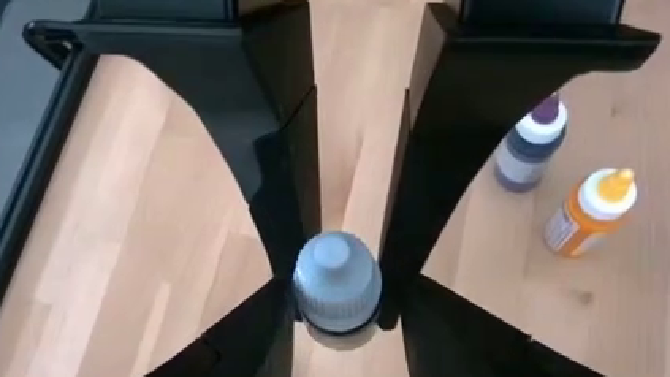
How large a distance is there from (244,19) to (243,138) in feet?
0.081

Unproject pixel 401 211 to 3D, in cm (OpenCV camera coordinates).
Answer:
(1.3, 0.5, 10.4)

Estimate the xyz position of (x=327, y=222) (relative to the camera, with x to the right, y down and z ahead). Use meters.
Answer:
(-0.007, 0.028, 0.416)

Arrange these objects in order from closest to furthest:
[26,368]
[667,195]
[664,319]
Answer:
[664,319]
[667,195]
[26,368]

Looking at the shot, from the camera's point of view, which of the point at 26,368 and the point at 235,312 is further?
the point at 26,368

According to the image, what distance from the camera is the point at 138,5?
0.081 metres

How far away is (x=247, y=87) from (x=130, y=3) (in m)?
0.023

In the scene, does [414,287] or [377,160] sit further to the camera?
[377,160]

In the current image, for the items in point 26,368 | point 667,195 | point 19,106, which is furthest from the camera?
point 19,106

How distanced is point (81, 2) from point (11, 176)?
673 millimetres

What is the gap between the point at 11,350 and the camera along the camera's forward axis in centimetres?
42.1

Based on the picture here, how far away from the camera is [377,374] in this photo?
36.9 cm

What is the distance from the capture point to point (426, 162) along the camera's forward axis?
3.85 inches

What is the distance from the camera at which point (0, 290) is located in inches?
17.30

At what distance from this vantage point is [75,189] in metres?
0.468

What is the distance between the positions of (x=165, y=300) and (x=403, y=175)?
0.364 meters

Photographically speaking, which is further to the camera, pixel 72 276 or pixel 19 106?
pixel 19 106

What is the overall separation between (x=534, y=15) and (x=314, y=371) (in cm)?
34.0

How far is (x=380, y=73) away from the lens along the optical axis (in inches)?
17.96

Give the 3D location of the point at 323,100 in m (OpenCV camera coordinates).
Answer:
(-0.011, -0.077, 0.457)

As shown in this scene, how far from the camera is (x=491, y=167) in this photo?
0.409 metres

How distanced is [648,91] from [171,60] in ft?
1.399

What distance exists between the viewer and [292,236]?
112mm
